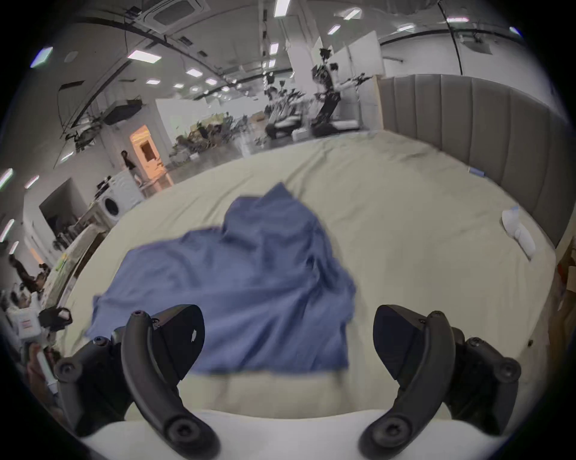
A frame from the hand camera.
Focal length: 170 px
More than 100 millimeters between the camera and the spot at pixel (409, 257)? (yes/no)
yes
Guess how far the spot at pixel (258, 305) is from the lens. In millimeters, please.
218 millimeters
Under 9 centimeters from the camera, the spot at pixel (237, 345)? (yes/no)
no
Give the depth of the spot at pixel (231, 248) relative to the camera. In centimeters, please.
31.3 centimeters
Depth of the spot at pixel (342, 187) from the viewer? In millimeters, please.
411 millimeters
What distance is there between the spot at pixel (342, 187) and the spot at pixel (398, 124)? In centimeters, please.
73.7 centimeters
